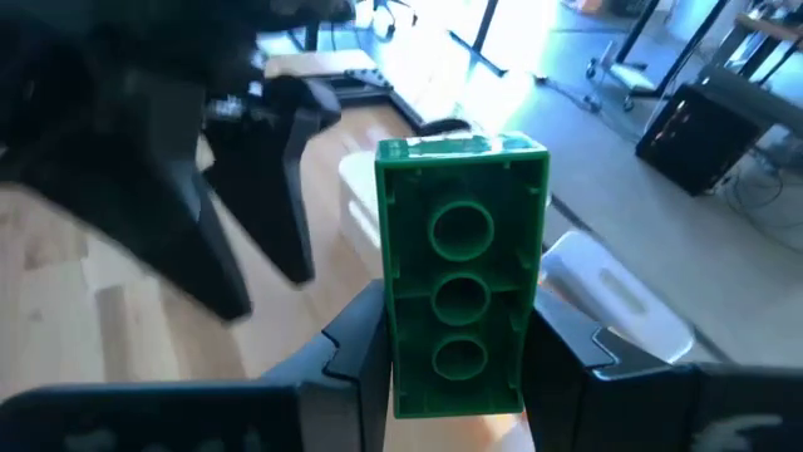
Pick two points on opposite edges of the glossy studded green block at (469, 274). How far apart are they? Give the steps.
Actual span ≈ 3.1 cm
Opposite edges: (386, 279), (537, 271)
Apparent span = √((537 − 386)² + (279 − 271)²) = 151 px
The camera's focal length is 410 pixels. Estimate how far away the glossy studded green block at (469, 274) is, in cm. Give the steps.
Depth = focal length × actual span ÷ apparent span = 410 × 3.1 ÷ 151 = 8.4 cm
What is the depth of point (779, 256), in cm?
220.9
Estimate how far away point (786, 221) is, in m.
2.478
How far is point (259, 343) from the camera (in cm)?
33.2
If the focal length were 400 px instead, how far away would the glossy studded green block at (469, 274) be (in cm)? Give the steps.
Depth = focal length × actual span ÷ apparent span = 400 × 3.1 ÷ 151 = 8.2 cm
